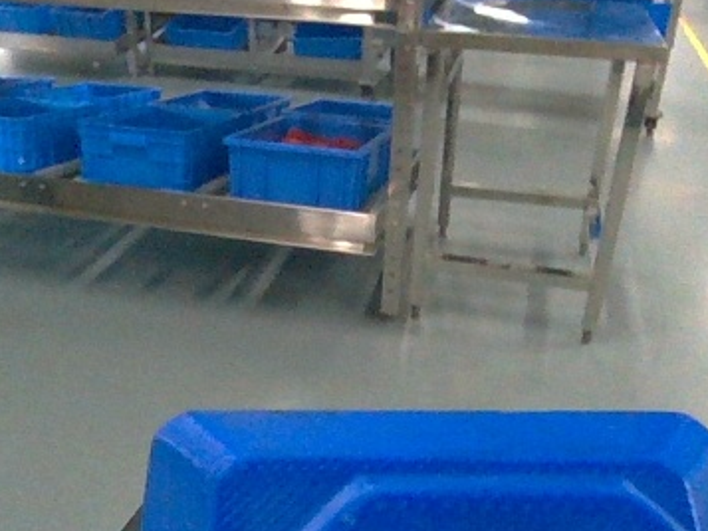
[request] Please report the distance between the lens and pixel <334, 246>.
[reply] 78.7 inches.
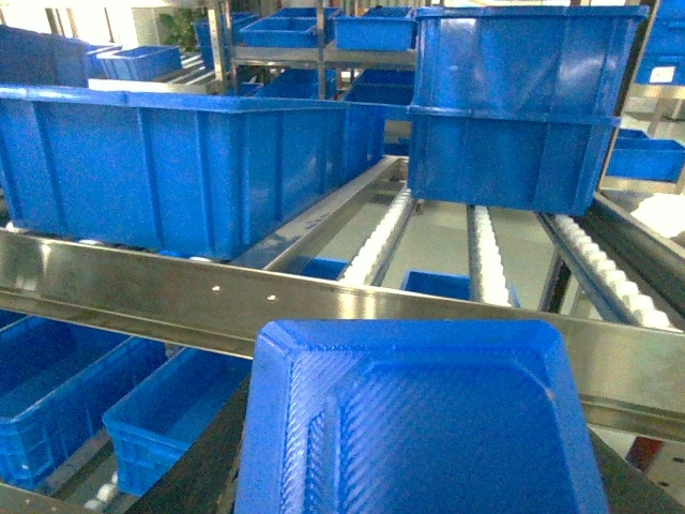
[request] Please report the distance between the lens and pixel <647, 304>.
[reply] 17.8 inches.
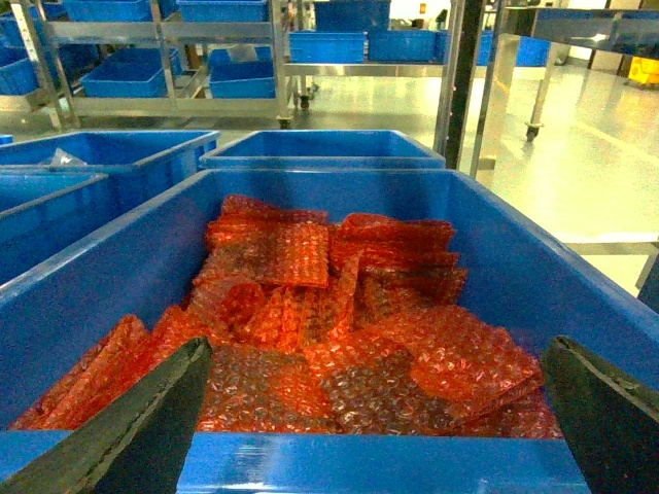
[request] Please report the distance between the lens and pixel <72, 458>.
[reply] 2.5 inches.
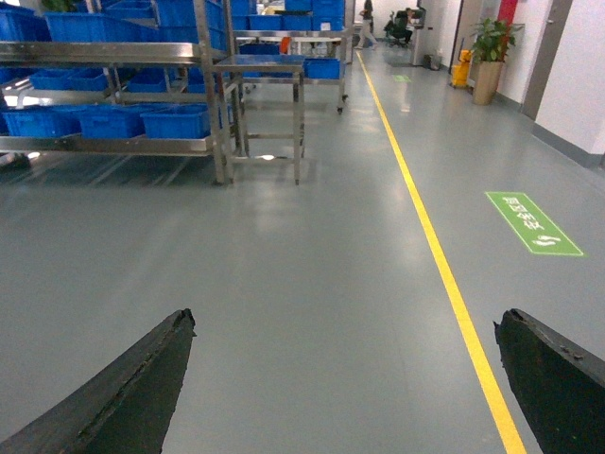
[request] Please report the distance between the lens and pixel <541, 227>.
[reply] 85.8 inches.
